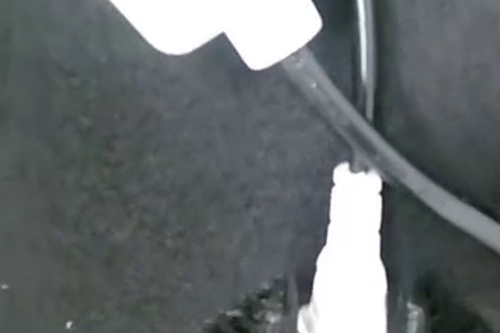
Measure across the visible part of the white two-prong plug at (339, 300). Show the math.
Real size: about 1.5 cm
Opposite edges: (309, 302), (386, 297)
Apparent size = sqrt((386 - 309)^2 + (302 - 297)^2) = 77 px
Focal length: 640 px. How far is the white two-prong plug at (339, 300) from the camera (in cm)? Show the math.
Depth = focal length * real size / apparent size = 640 * 1.5 / 77 = 12.5 cm
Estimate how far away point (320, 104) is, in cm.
10.5
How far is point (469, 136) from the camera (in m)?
0.11
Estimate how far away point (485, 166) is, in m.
0.11
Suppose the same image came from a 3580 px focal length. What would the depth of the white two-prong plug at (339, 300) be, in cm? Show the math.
Depth = focal length * real size / apparent size = 3580 * 1.5 / 77 = 69.7 cm
